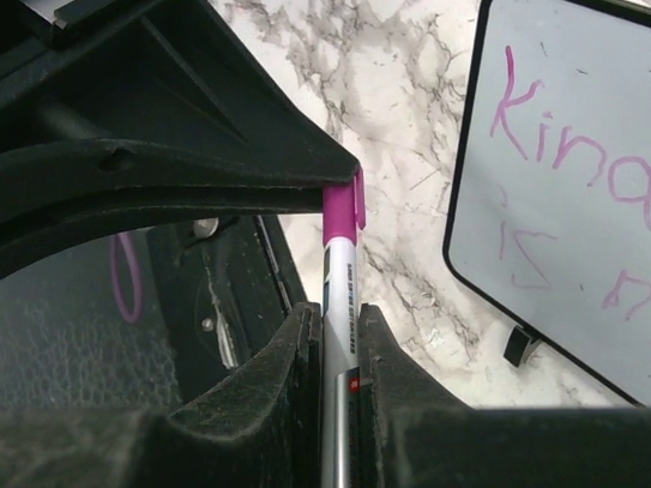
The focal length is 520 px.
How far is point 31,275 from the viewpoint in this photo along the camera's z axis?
64.2cm

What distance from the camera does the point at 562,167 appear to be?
0.263 metres

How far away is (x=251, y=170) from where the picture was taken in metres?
0.160

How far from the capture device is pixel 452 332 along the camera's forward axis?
389mm

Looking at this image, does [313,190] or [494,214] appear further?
[494,214]

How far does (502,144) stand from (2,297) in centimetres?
62.5

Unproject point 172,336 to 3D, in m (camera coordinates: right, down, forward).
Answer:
(-0.147, 0.089, 0.513)

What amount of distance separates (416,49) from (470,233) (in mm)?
221

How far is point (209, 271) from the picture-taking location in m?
0.516

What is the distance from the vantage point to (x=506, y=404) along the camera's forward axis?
35.6 centimetres

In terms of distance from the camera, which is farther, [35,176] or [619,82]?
[619,82]

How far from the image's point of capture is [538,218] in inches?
11.48

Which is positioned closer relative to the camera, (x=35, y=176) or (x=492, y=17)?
(x=35, y=176)

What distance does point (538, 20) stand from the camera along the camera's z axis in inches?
9.26

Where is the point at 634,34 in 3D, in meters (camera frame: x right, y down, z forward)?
(0.127, -0.086, 0.204)

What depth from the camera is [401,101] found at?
0.472 meters

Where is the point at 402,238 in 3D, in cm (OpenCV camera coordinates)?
(6.5, -0.5, 43.1)

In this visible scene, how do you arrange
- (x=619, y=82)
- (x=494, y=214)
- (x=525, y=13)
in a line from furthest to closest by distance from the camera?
(x=494, y=214) → (x=525, y=13) → (x=619, y=82)

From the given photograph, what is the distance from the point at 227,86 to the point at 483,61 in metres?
0.159

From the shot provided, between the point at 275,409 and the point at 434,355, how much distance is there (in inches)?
13.01

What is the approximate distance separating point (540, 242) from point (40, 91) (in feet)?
0.863

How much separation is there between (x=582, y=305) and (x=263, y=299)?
0.903ft

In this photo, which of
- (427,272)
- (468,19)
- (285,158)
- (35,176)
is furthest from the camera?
(468,19)
